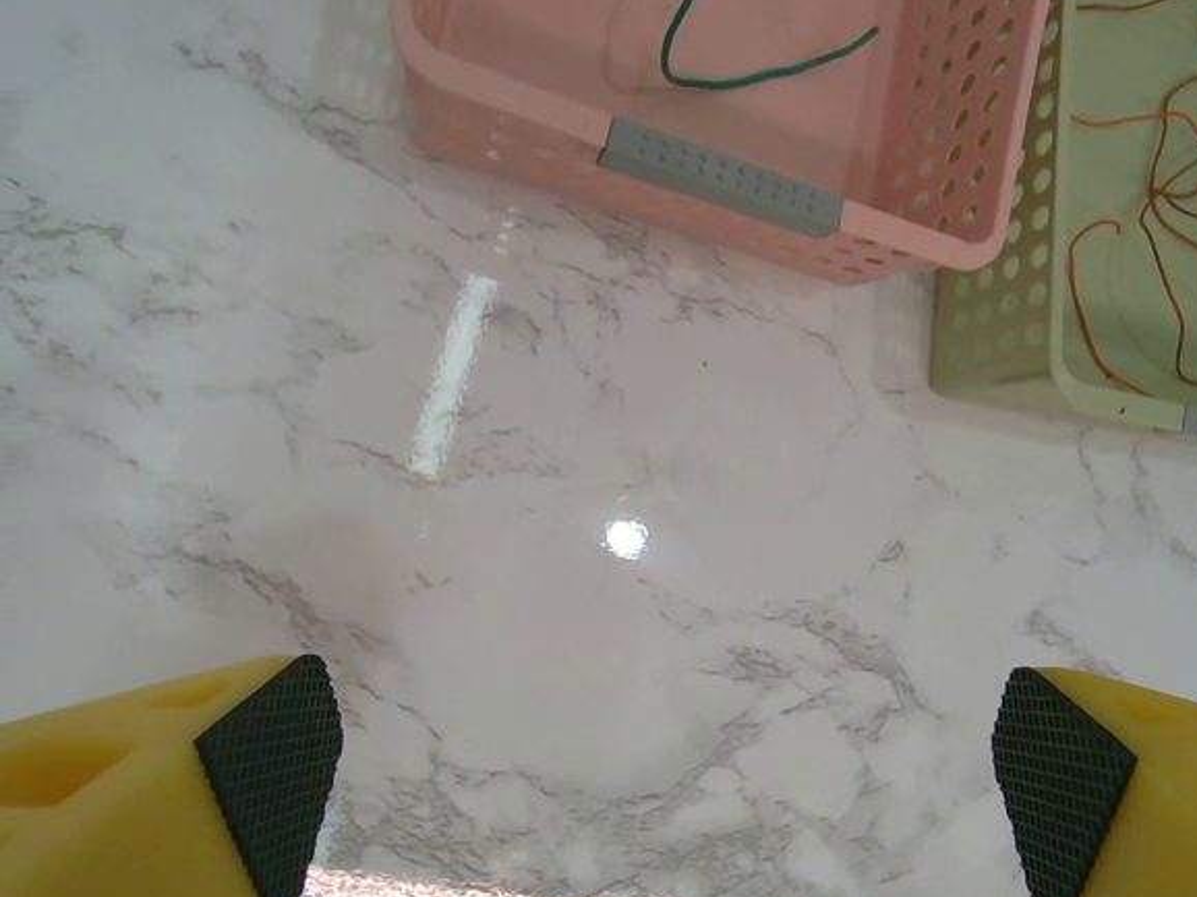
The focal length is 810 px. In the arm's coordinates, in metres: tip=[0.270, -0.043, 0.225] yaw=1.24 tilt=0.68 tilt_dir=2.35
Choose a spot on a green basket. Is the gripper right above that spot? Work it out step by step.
Green basket: at (995, 313)
Going straight down, the gripper lands at: (474, 581)
Gap right in the picture ≈ 0.195 m
Gap up in the picture ≈ 0.108 m
Picture right, in the arm's axes = (cos(yaw), sin(yaw)) = (cos(1.24), sin(1.24)) = (0.325, 0.946)
Picture up, in the arm's axes = (-sin(yaw), cos(yaw)) = (-0.946, 0.325)
Move = gap right × picture right + gap up × picture up = 0.195 × (0.325, 0.946) + 0.108 × (-0.946, 0.325) = (-0.039, 0.220) m
Target = tip + move = (0.270, -0.043) + (-0.039, 0.220) = (0.231, 0.177) m
Length of the move = √((-0.039)² + 0.220²) = 0.223 m
Lined up (within 0.02 m)? 0.223 ≥ 0.02, so no
